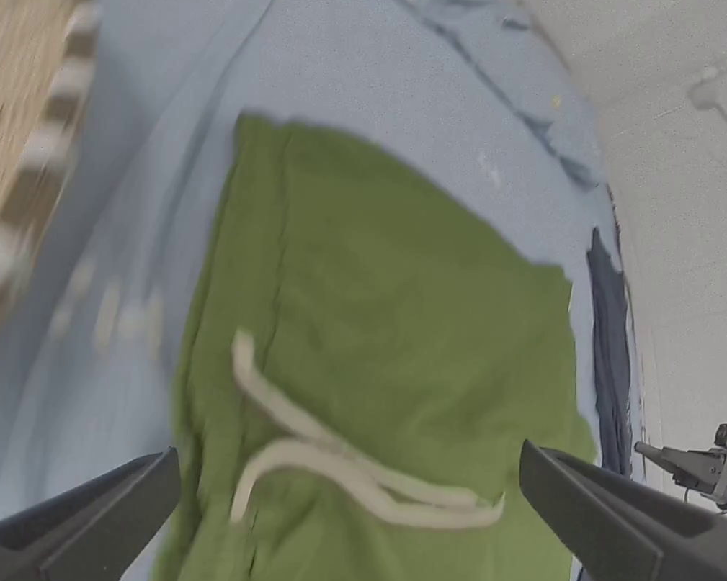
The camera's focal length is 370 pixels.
Operator: Could you check if point (351, 185) is closer to the camera than 33 cm?
Robot: yes
Operator: Point (630, 372) and point (681, 101): which is further from the camera?
Robot: point (681, 101)
Operator: What's the z-distance of point (237, 158) from the camera? (in cm) Just the number.
Robot: 18.4
Operator: Let me know the depth of point (481, 518). (in cm) Just the number.
Robot: 23.7
Operator: Find the distance between point (288, 410) and the camera. (in cm) Just the number.
Robot: 15.7
Operator: Distance from point (630, 372) to point (351, 185)? (in cm) Just the number.
Robot: 83.9
